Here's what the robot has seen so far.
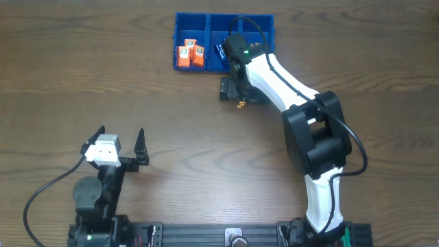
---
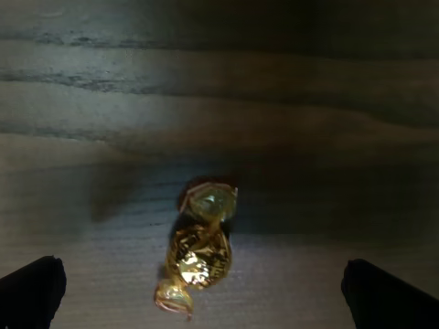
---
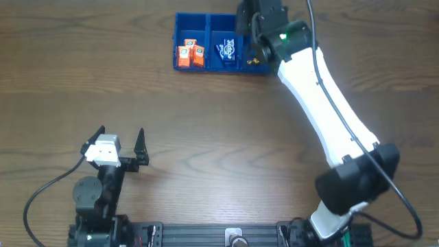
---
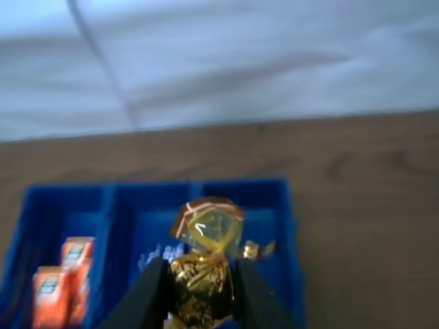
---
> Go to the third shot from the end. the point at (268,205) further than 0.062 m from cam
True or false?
True.
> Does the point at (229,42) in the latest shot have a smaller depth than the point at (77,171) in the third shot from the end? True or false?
False.
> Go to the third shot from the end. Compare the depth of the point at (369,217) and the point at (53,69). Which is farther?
point at (369,217)
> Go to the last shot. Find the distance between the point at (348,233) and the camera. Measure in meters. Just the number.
0.380
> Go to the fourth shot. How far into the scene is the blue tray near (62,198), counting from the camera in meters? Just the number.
0.352
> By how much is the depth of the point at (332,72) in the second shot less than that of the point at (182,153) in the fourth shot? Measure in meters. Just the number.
0.354
